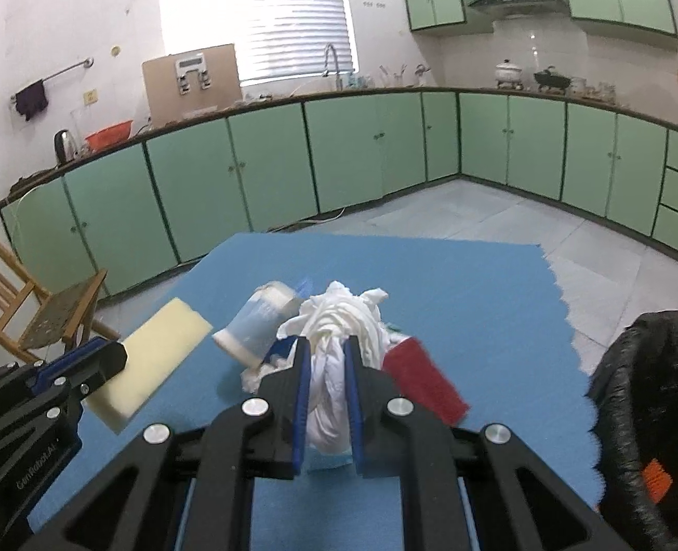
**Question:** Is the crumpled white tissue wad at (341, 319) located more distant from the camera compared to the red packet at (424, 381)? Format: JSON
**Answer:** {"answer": false}

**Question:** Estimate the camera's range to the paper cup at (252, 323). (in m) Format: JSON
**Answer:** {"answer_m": 0.3}

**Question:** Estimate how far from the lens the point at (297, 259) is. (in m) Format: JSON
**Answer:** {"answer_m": 0.5}

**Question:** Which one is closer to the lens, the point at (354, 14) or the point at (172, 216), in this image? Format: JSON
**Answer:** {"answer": "point at (172, 216)"}

